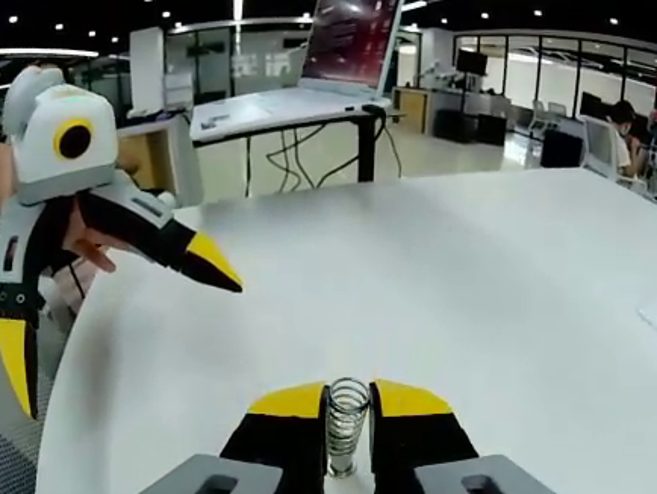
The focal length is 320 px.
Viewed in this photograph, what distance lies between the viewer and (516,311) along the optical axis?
26.6 centimetres

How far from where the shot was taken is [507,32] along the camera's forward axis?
428.9 centimetres

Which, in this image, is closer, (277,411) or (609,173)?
(277,411)

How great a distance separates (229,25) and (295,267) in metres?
6.046

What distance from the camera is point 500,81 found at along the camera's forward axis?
15.966ft

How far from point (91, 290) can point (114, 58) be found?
20.155ft

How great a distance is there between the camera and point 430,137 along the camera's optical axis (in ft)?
15.098

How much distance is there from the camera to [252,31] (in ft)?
15.412

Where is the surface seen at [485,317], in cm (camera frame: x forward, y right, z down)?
(26.3, 14.2, 6.5)

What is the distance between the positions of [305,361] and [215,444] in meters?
0.093

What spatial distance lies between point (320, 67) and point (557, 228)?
51.3 centimetres

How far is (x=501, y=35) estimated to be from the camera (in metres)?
4.421

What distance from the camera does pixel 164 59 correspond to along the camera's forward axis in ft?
14.463

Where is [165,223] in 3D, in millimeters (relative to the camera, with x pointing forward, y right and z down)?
(204, -114, -16)

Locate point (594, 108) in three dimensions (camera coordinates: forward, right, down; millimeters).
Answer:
(2938, 3612, -1892)

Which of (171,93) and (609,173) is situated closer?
(609,173)

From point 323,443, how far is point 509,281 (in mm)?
303

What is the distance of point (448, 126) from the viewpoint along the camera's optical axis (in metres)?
4.381

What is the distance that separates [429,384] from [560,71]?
6.185 meters

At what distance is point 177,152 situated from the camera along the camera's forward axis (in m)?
1.840

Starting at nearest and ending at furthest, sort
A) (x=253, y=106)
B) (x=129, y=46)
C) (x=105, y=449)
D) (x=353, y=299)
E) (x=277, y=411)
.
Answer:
(x=277, y=411), (x=105, y=449), (x=353, y=299), (x=253, y=106), (x=129, y=46)

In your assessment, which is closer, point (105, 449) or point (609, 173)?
point (105, 449)

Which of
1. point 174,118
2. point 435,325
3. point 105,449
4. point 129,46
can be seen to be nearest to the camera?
point 105,449
